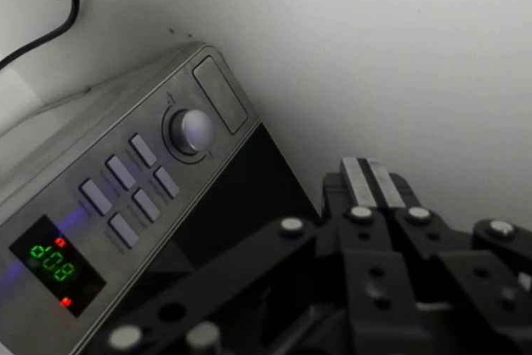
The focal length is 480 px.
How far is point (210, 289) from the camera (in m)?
0.098
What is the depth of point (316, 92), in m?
0.376
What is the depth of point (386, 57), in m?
0.330
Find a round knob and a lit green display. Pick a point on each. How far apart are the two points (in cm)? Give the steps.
Round knob: pixel (191, 131), depth ≈ 32.6 cm
Lit green display: pixel (60, 264), depth ≈ 25.7 cm
Gap across the image ≈ 9.2 cm
Depth gap = 32.6 - 25.7 = 6.9 cm
Distance = √(gap across the image² + depth gap²) = √(9.2² + 6.9²) = 11.5 cm
